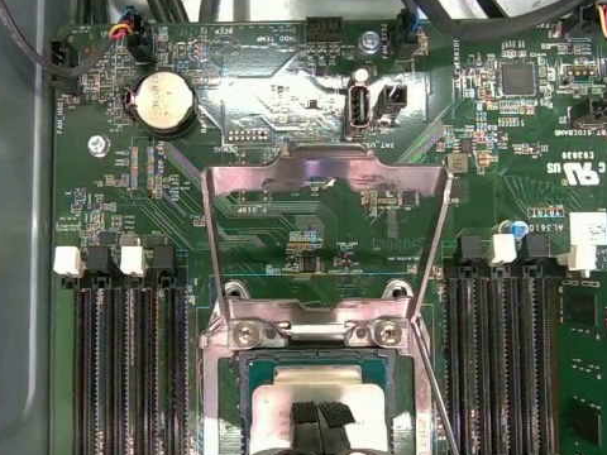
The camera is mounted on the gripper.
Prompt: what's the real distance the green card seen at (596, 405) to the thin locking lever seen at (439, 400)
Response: 45 millimeters

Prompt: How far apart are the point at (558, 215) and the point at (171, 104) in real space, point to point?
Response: 137 millimeters

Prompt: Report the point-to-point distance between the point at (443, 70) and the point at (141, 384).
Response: 149 millimeters

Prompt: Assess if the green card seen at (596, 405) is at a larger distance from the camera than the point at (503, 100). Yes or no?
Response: No

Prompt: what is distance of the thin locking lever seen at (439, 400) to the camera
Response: 167 millimeters

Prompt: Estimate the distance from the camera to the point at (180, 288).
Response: 168 millimeters

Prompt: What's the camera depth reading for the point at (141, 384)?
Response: 165 millimeters

